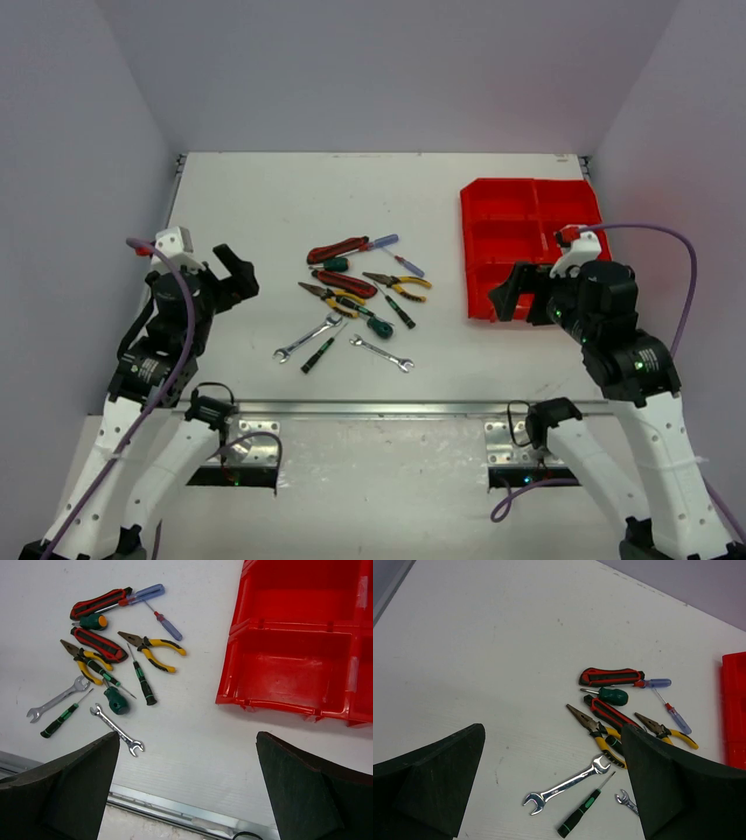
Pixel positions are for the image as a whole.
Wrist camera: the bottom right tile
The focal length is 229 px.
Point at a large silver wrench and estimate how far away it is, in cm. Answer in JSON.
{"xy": [568, 786], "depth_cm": 38.7}
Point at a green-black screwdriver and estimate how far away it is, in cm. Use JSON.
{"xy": [576, 817], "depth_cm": 36.7}
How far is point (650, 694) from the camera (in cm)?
50.8
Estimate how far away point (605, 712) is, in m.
0.442
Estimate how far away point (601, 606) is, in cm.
54.7
